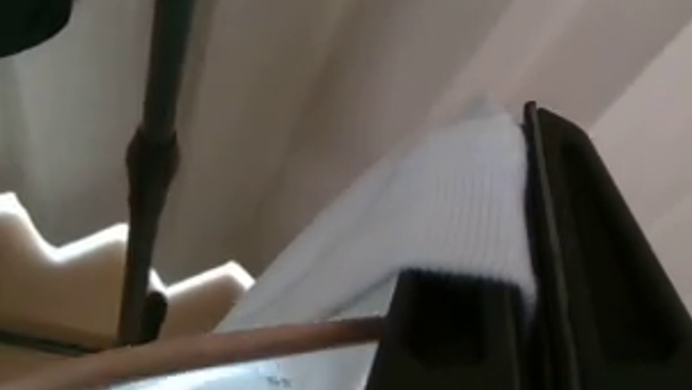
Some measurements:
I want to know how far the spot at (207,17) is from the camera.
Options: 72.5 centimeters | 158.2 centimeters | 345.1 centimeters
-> 72.5 centimeters
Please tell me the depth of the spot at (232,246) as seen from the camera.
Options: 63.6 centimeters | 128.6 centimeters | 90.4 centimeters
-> 128.6 centimeters
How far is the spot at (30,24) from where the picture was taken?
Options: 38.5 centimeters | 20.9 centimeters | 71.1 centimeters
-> 71.1 centimeters
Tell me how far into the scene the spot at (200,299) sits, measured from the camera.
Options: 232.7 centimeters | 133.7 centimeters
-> 133.7 centimeters
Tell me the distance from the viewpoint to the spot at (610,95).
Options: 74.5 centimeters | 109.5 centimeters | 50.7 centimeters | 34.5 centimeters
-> 74.5 centimeters
